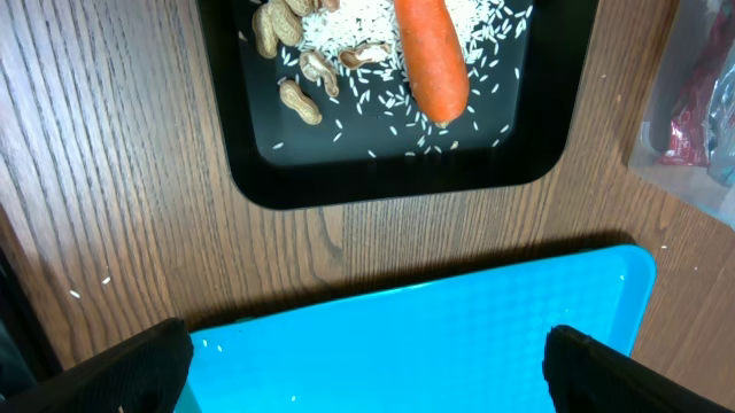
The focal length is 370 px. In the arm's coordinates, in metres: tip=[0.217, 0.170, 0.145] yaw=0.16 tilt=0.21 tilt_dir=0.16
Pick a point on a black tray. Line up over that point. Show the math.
Black tray: pixel (325, 172)
Going straight down, the gripper lands at: (316, 156)
Gap right in the picture ≈ 0.006 m
Gap up in the picture ≈ -0.009 m
Picture right, in the arm's axes = (cos(yaw), sin(yaw)) = (cos(0.16), sin(0.16)) = (0.987, 0.159)
Picture up, in the arm's axes = (-sin(yaw), cos(yaw)) = (-0.159, 0.987)
Move = gap right × picture right + gap up × picture up = 0.006 × (0.987, 0.159) + (-0.009) × (-0.159, 0.987) = (0.007, -0.008) m
New position = tip + move = (0.217, 0.170) + (0.007, -0.008) = (0.224, 0.162) m
Distance to move = √(0.007² + (-0.008)²) = 0.011 m
Lined up before the move (within 0.02 m)? 0.011 < 0.02, so yes
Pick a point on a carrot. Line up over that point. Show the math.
Carrot: pixel (432, 49)
Going straight down, the gripper lands at: (316, 156)
Gap right in the picture ≈ 0.060 m
Gap up in the picture ≈ 0.061 m
Picture right, in the arm's axes = (cos(yaw), sin(yaw)) = (cos(0.16), sin(0.16)) = (0.987, 0.159)
Picture up, in the arm's axes = (-sin(yaw), cos(yaw)) = (-0.159, 0.987)
Move = gap right × picture right + gap up × picture up = 0.060 × (0.987, 0.159) + 0.061 × (-0.159, 0.987) = (0.050, 0.070) m
New position = tip + move = (0.217, 0.170) + (0.050, 0.070) = (0.267, 0.240) m
Distance to move = √(0.050² + 0.070²) = 0.086 m
Lined up before the move (within 0.02 m)? 0.086 ≥ 0.02, so no
